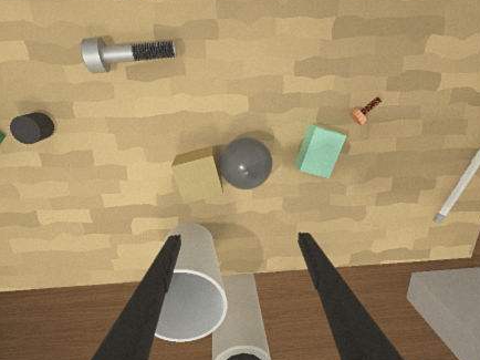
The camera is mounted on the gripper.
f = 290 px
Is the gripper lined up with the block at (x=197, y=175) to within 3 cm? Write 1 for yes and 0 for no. 0
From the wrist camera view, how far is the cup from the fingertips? 19.6 cm.
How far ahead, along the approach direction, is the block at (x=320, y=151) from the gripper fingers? 16.2 cm.
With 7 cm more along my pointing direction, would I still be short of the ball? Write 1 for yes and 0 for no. 1
